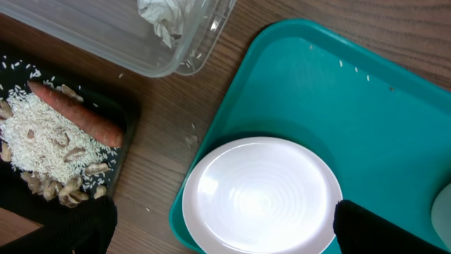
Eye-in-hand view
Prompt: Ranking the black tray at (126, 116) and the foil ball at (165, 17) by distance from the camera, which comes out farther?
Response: black tray

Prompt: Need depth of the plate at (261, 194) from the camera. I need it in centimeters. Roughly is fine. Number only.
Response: 29

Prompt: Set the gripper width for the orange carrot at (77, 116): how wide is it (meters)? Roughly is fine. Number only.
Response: 0.02

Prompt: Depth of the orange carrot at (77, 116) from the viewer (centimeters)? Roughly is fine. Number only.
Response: 26

